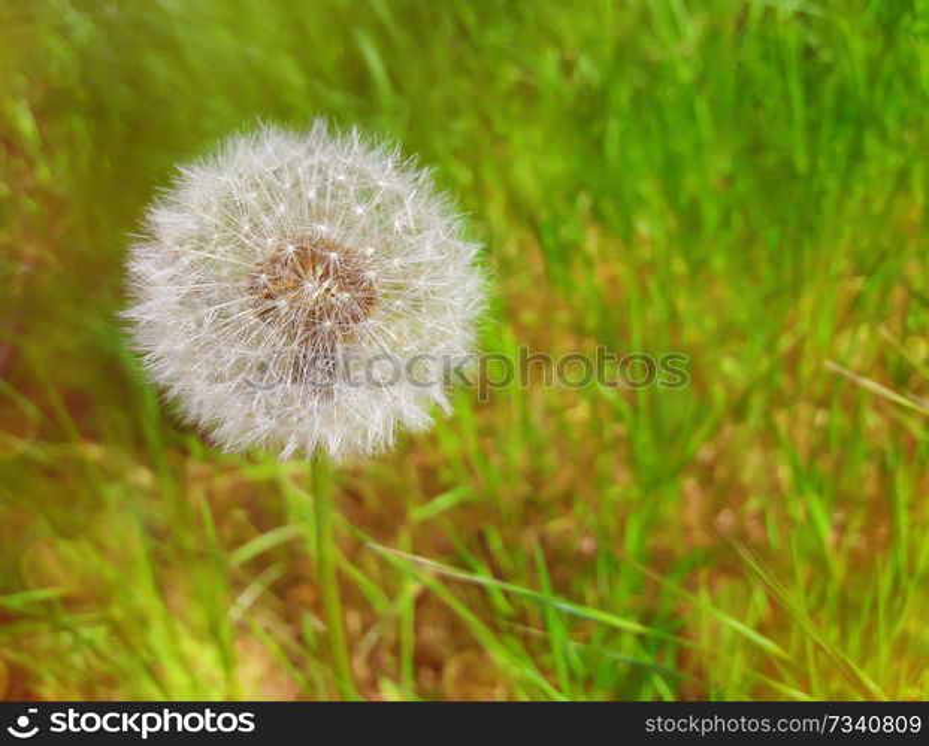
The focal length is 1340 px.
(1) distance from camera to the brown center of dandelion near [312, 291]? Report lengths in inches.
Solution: I'd say 6.6 inches.
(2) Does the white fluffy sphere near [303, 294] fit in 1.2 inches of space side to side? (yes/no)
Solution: No.
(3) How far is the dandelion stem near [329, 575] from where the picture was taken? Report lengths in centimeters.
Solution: The camera is 17.6 centimeters from the dandelion stem near [329, 575].
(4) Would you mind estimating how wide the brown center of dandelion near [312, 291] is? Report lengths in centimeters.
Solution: About 1.6 centimeters, judging by the image.
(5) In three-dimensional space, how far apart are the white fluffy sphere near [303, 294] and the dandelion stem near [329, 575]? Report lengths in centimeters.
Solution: My estimate is 3.7 centimeters.
